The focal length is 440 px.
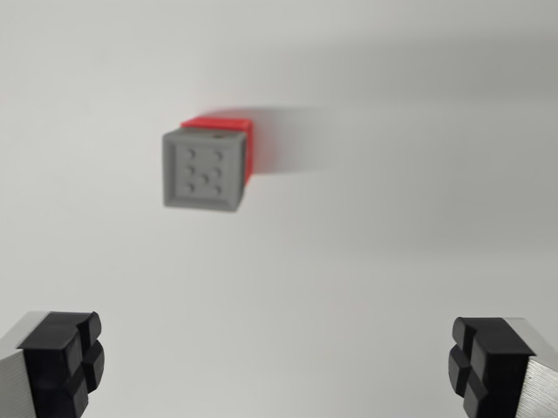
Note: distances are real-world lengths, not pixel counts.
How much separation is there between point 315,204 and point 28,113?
286 mm

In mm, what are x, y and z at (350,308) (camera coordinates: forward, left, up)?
(466, -69, -104)

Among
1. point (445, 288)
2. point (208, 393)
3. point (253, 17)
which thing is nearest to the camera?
point (253, 17)

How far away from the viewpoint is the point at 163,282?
464 mm

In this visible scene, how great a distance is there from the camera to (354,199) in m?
0.433

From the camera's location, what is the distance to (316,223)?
0.441 meters

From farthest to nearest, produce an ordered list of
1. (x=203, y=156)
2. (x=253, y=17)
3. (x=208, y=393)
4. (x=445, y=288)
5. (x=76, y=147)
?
(x=208, y=393) > (x=445, y=288) > (x=76, y=147) > (x=253, y=17) > (x=203, y=156)

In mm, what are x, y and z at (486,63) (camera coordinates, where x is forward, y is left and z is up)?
(395, -179, 131)

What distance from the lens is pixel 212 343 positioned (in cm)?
48.3

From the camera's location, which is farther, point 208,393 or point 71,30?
point 208,393

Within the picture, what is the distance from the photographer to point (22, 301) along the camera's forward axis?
0.475m

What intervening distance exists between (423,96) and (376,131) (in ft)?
0.170

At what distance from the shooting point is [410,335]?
47.2 centimetres

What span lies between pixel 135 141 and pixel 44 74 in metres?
0.099

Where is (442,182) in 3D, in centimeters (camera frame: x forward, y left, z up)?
(42.5, -15.1, 2.7)

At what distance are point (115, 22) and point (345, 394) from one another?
1.459ft

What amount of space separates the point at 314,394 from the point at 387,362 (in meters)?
0.090

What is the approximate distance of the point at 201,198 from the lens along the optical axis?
13.12 inches

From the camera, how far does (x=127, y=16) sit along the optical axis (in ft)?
1.292

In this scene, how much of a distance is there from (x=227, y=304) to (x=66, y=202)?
192 millimetres

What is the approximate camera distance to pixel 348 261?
0.451m

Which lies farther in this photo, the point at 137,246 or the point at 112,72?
the point at 137,246

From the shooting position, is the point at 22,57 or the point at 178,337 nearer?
the point at 22,57
